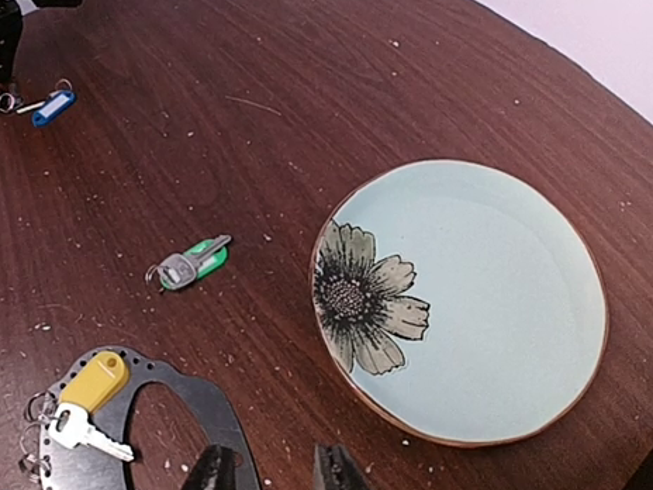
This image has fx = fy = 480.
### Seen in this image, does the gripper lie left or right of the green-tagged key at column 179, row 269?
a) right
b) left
a

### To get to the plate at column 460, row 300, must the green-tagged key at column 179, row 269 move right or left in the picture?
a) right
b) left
a

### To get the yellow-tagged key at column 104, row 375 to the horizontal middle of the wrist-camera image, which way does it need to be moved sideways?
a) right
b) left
a

